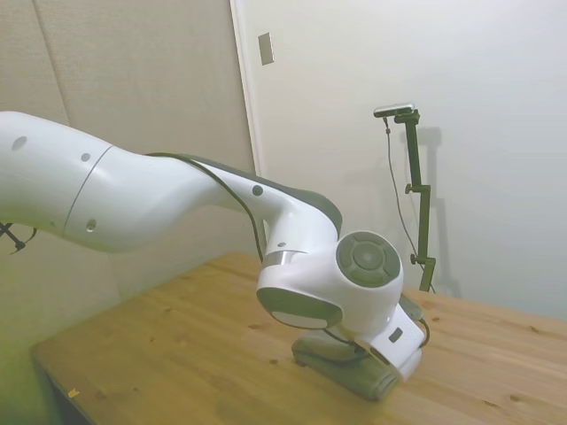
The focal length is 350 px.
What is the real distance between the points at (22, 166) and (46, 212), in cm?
4.5
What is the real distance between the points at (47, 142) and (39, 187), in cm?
4.2
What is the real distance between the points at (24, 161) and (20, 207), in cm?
4.5
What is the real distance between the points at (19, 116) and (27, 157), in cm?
4.9
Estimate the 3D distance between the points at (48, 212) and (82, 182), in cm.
4.1
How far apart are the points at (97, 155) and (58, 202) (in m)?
0.058
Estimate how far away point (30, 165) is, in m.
0.314
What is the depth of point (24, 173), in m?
0.313
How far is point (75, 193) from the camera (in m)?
0.329
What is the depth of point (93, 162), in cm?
34.1
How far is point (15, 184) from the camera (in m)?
0.314
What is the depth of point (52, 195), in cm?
32.1
